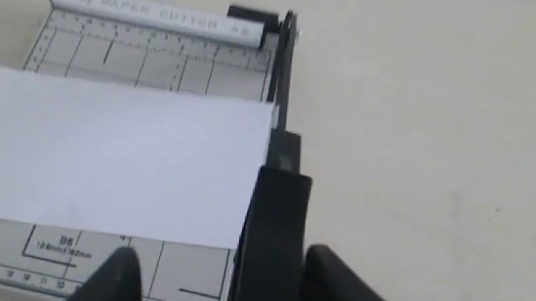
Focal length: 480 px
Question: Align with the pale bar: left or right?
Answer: Left, as far as I can tell.

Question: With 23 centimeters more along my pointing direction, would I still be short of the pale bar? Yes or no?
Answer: Yes.

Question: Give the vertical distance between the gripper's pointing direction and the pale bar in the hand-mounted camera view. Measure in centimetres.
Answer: Shift 4.0 centimeters up to line up.

